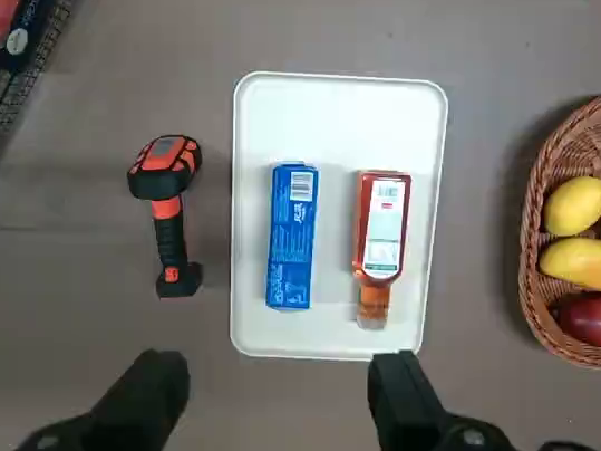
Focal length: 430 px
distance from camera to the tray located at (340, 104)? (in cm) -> About 53.6cm
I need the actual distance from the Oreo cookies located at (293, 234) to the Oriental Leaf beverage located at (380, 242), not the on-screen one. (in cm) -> About 10.3cm
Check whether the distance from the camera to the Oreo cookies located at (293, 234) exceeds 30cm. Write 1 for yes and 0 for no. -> 1
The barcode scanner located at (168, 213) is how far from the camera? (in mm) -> About 488mm
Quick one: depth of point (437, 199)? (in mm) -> About 558mm
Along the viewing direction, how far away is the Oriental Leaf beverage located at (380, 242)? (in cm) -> About 51.0cm
